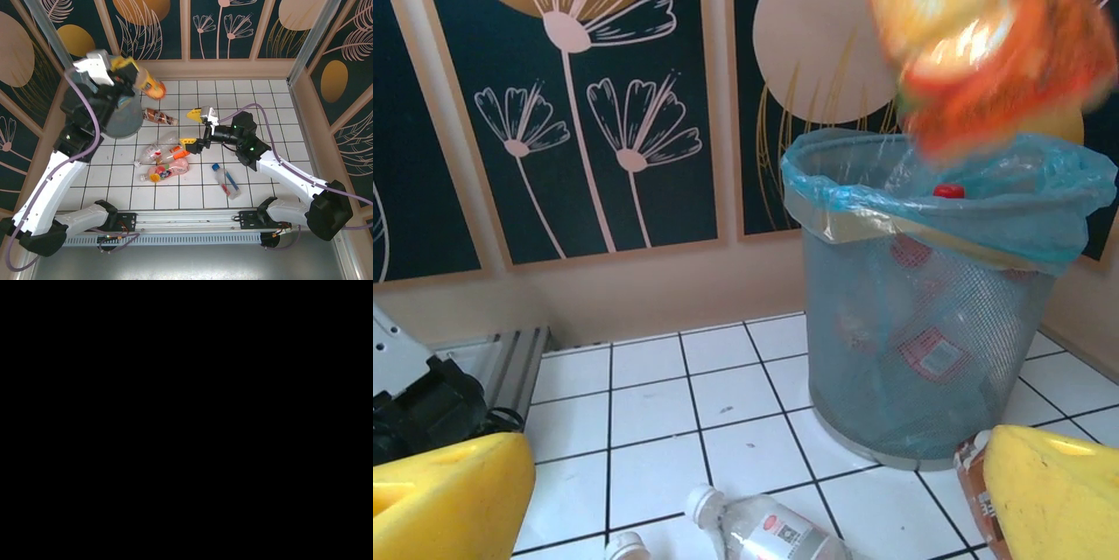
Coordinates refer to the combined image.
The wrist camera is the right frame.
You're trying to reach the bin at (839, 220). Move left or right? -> For the bin at (839, 220), it's right.
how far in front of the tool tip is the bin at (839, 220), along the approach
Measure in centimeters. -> It's 26.9 centimeters.
